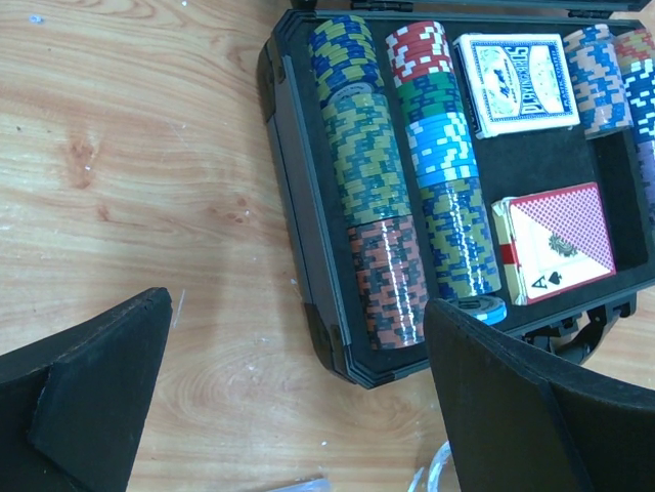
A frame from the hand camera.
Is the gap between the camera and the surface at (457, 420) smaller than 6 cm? nope
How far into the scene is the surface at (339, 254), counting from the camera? 23.8 cm
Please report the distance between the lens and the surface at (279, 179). 27.1 cm
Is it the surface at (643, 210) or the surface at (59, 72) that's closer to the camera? the surface at (59, 72)
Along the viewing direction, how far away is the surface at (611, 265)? 31.4 cm
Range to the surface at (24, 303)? 21.3 cm
